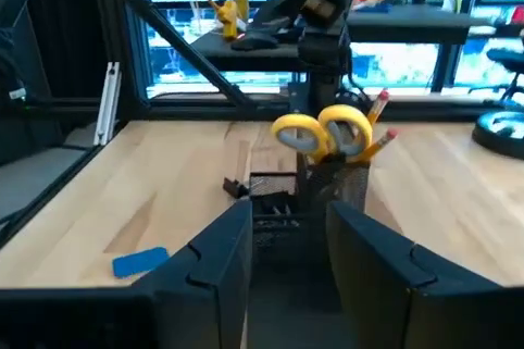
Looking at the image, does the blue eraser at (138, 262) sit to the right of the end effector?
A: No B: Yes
A
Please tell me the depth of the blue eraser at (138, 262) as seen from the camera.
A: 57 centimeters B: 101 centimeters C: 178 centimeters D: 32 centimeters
D
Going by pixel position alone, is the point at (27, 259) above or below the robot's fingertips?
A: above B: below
B
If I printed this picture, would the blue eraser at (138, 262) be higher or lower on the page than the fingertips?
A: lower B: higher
A
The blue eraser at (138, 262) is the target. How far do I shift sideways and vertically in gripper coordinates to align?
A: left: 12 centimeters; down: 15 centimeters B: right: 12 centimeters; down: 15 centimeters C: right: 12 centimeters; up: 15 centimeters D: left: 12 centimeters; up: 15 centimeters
A
